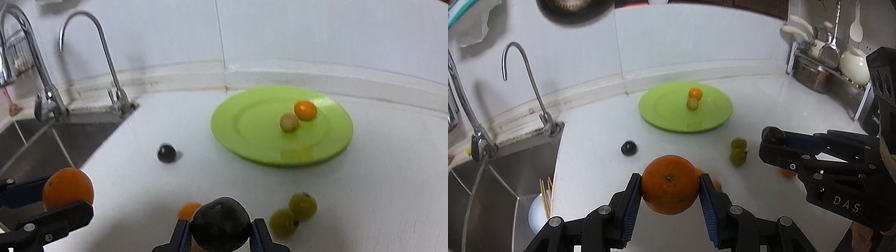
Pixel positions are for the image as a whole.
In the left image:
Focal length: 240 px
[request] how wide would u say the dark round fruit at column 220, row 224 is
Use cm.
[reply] Close to 3.0 centimeters.
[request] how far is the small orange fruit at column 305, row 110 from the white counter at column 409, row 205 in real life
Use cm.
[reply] I get 20.8 centimeters.
